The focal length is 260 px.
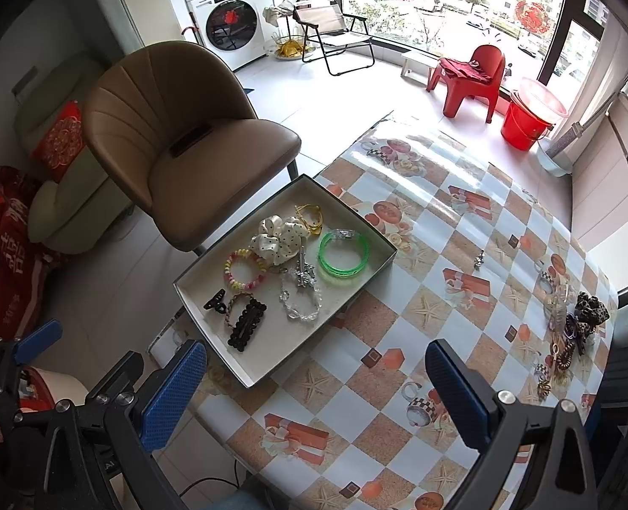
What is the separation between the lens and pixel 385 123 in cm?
53.8

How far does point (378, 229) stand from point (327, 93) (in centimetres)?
153.7

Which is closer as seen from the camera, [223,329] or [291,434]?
[291,434]

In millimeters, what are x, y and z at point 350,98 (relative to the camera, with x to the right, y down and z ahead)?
(240, -1036, 1489)

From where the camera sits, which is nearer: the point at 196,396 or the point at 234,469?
the point at 196,396

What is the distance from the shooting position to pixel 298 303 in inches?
15.06

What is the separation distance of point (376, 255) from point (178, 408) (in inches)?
14.25

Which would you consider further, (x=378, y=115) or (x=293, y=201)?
(x=378, y=115)

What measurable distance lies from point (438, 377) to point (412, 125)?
0.592 meters

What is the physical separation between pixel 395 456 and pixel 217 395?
0.277 metres

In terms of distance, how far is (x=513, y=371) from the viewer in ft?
0.993

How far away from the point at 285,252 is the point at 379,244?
0.147 m

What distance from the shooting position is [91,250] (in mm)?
1159

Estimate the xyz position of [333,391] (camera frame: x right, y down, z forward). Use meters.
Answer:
(0.028, 0.189, 0.328)

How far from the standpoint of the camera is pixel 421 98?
1.471m

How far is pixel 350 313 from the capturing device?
374 millimetres

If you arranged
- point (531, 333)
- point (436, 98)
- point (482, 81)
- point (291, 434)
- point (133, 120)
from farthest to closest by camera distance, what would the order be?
1. point (436, 98)
2. point (482, 81)
3. point (133, 120)
4. point (531, 333)
5. point (291, 434)

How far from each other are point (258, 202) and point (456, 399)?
3.832 feet

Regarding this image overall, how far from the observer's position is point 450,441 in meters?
0.274

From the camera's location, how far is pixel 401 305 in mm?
372

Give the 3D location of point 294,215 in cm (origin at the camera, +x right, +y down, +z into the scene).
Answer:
(-3.3, -6.9, 44.6)

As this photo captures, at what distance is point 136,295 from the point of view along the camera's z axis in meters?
1.034

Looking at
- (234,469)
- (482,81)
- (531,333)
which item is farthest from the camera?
(482,81)
